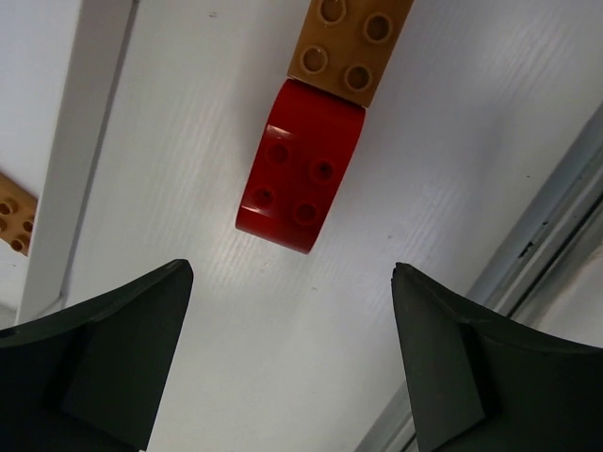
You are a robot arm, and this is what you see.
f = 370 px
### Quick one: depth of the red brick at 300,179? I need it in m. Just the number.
0.131

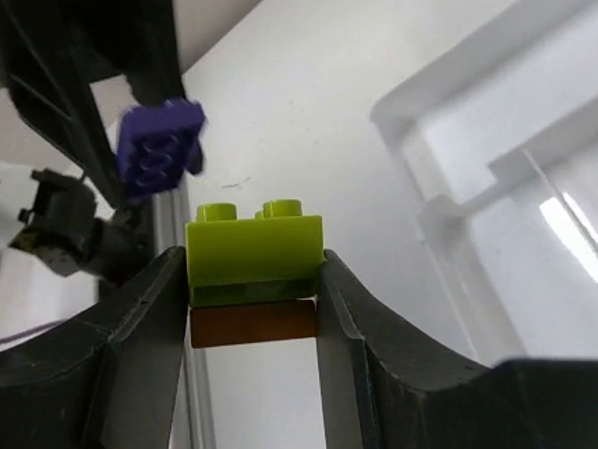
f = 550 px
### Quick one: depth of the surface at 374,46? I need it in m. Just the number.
0.524

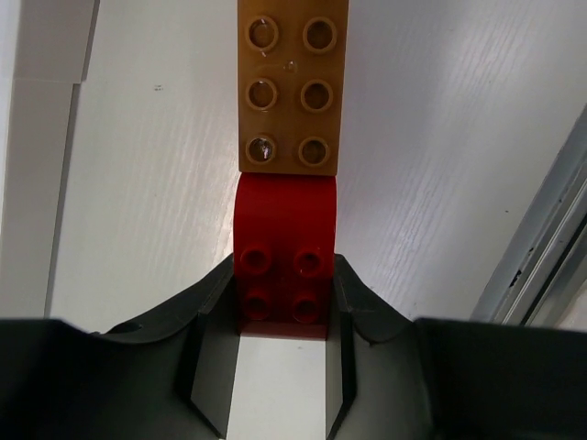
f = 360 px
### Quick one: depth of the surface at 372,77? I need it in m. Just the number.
0.167

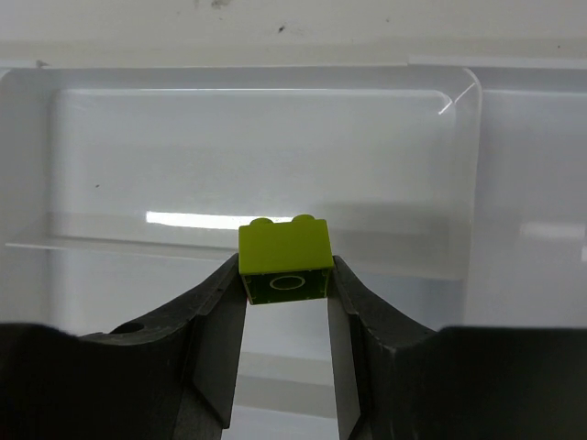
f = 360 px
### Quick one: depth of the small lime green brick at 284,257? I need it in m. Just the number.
0.137

